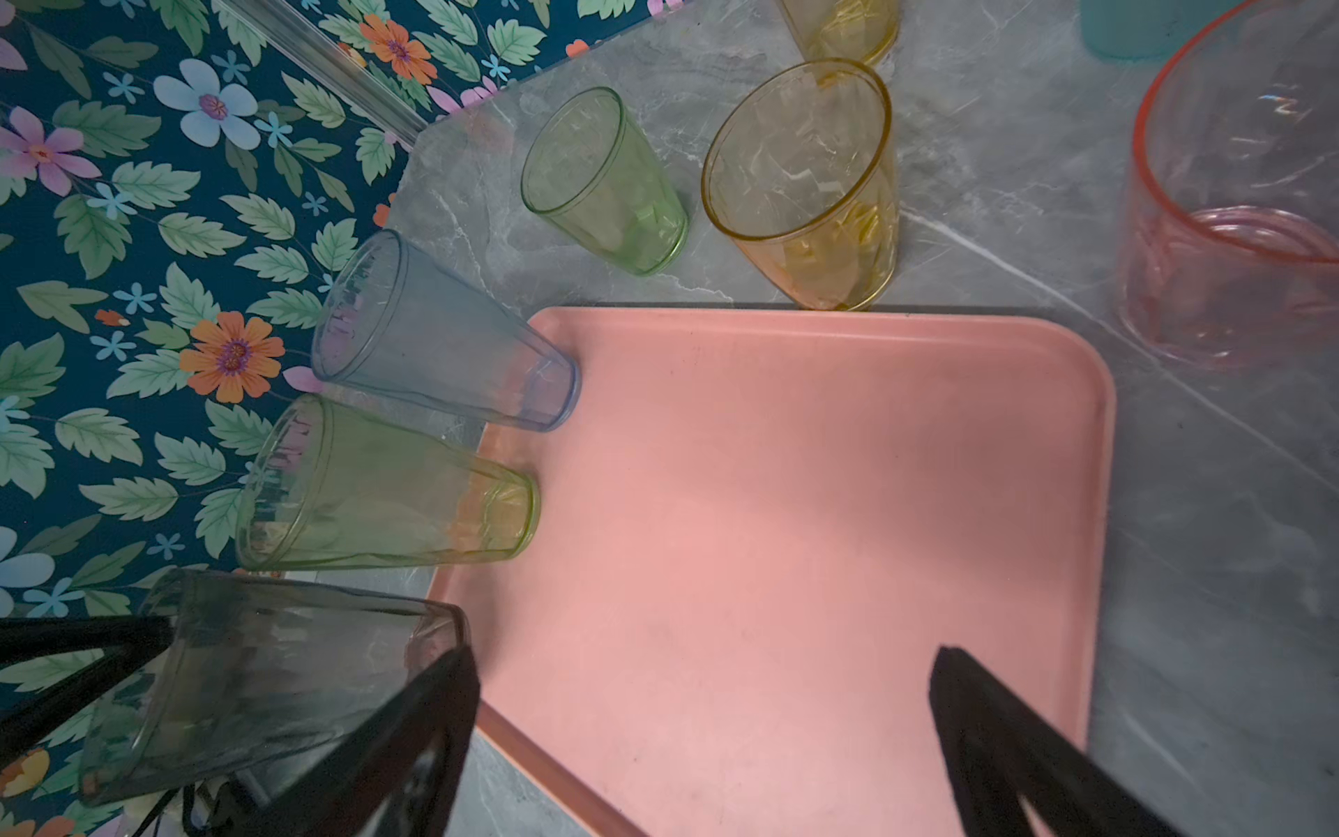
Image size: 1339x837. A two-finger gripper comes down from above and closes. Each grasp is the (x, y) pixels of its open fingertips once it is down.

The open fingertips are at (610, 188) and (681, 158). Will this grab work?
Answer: Yes

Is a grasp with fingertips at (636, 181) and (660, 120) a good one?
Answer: No

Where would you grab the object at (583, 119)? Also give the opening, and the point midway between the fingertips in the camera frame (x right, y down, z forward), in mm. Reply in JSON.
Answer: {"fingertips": [[554, 239], [646, 126]], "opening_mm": 90, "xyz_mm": [-64, -135, 307]}

